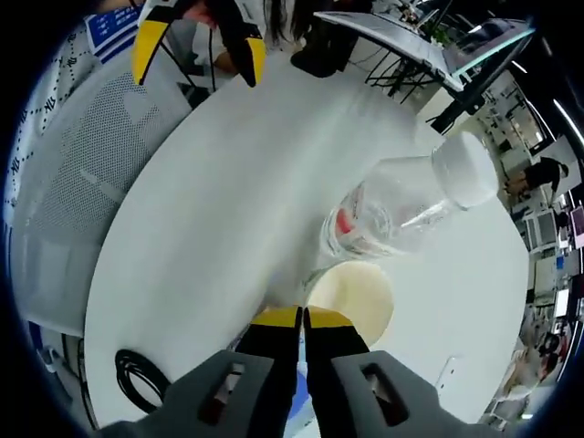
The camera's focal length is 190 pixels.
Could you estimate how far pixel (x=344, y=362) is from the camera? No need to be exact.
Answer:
5 centimeters
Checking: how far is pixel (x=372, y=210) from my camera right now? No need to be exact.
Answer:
10 centimeters
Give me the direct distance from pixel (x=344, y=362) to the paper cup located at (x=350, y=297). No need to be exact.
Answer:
7 centimeters
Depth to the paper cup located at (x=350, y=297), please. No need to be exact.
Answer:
12 centimeters
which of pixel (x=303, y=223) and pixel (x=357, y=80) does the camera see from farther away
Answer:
pixel (x=357, y=80)
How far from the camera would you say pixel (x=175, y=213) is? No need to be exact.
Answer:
19 centimeters
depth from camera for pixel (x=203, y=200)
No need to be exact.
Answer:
20 centimeters
